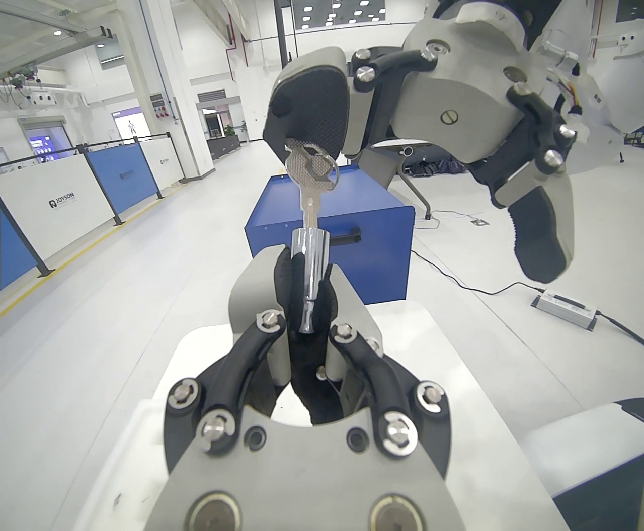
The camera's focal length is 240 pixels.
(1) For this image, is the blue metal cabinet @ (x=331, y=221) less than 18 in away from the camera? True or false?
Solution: false
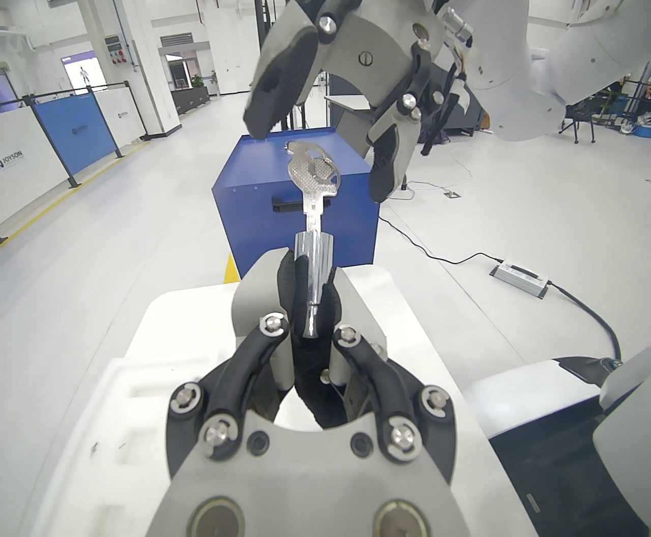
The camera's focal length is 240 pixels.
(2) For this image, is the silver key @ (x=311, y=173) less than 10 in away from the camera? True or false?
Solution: true
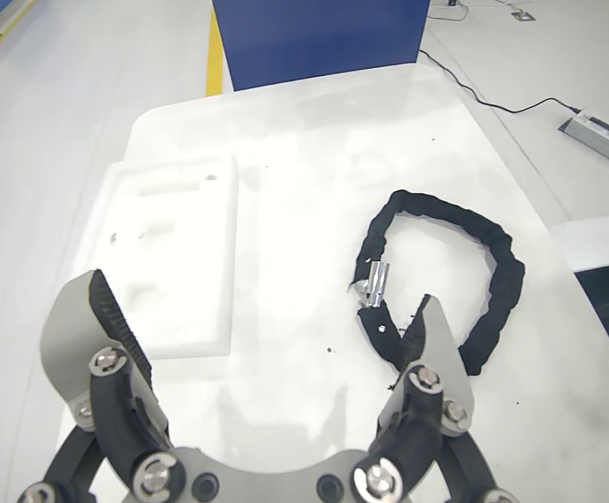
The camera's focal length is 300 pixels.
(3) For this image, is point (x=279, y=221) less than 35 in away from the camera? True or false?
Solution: true
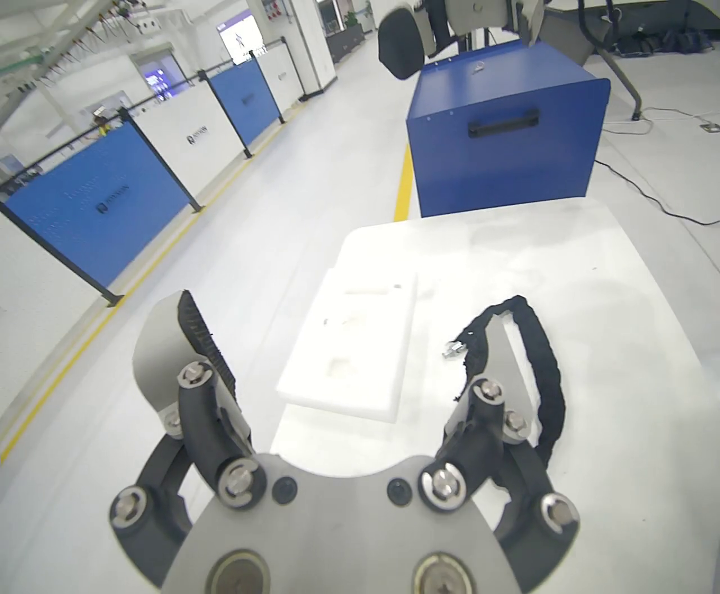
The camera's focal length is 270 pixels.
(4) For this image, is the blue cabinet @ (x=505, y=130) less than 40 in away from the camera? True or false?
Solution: true
